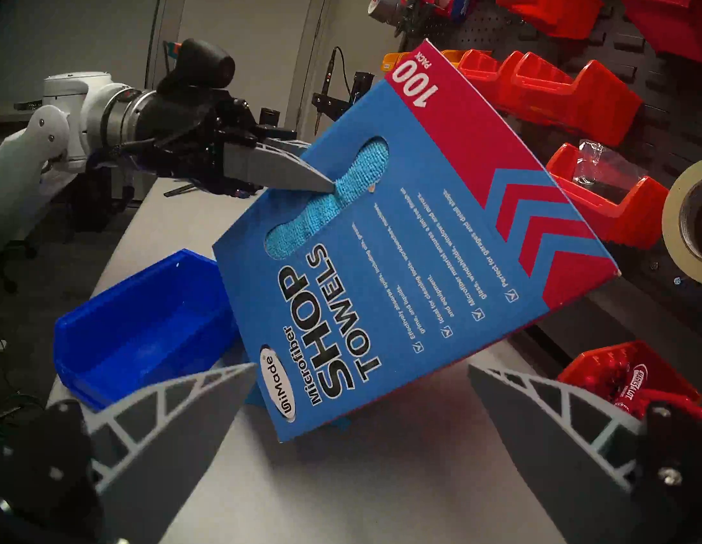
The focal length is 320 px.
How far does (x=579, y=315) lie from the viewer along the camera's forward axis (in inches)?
15.63

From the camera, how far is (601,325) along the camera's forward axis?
0.367 meters

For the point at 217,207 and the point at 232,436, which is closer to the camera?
the point at 232,436

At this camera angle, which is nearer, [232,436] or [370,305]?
[370,305]

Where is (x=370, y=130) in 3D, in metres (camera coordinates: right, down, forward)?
(0.012, -0.092, 0.199)

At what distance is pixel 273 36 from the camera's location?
2051 mm

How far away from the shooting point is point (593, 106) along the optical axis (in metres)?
0.308

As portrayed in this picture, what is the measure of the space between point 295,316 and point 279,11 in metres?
2.603

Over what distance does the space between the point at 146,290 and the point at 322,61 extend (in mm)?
2309

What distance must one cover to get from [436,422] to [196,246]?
470 millimetres

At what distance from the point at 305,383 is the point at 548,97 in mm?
394

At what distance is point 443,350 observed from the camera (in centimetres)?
16.1

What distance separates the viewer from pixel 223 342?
0.347 meters

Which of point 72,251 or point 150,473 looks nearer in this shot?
point 150,473

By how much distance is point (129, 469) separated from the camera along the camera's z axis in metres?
0.051

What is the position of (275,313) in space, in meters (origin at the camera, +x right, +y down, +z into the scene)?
(-0.053, 0.029, 0.217)

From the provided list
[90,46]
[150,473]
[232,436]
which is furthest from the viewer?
[90,46]

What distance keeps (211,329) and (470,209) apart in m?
0.268

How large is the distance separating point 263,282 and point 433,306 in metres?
0.124

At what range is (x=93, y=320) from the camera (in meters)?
0.263

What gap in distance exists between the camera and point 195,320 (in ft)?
1.247

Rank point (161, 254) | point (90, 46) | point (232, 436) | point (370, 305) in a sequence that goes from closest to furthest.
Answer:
1. point (370, 305)
2. point (232, 436)
3. point (161, 254)
4. point (90, 46)

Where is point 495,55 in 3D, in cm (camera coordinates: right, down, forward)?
(29.7, -45.3, 58.4)
